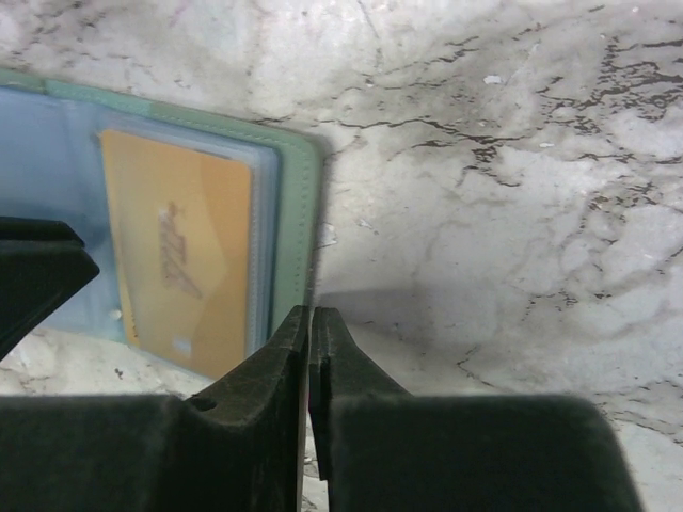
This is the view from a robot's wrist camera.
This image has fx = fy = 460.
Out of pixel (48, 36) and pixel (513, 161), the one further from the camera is pixel (48, 36).
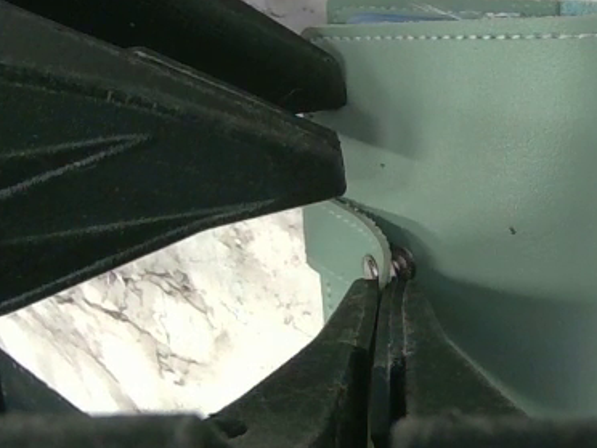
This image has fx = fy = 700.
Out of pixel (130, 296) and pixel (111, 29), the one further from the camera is pixel (130, 296).
